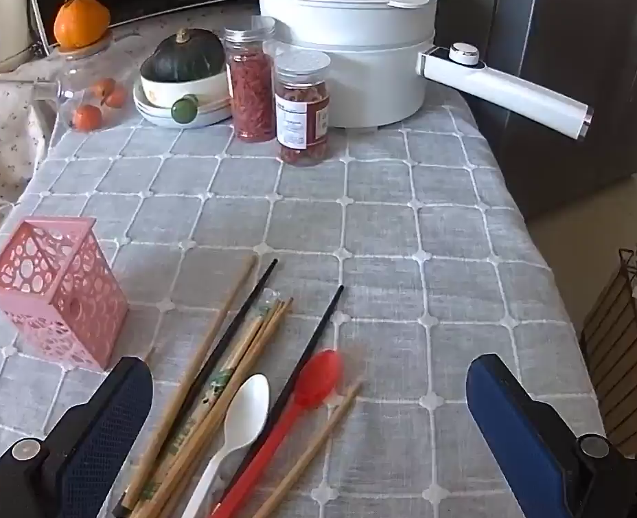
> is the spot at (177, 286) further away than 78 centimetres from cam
nope
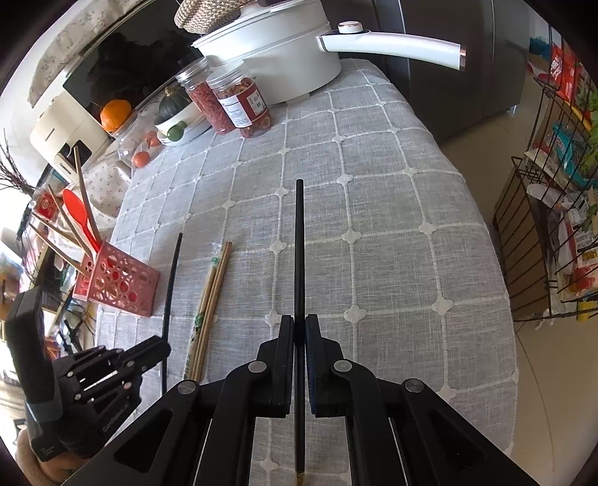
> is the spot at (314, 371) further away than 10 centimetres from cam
nope
